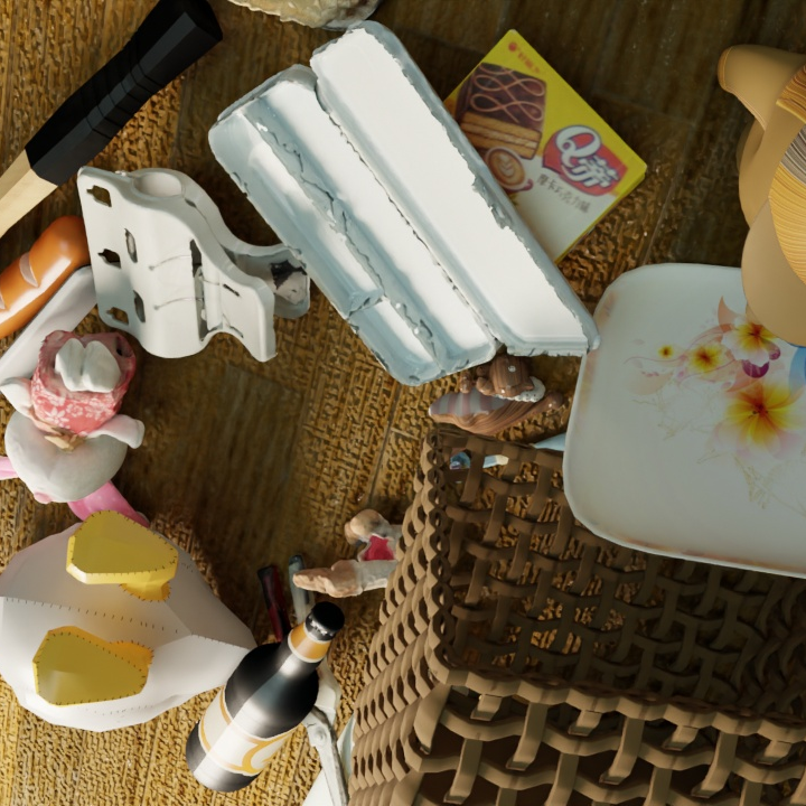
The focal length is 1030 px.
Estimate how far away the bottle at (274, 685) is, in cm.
70.7
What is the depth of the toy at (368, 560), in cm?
70.9
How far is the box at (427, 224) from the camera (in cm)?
57.4
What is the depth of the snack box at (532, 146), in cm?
57.2
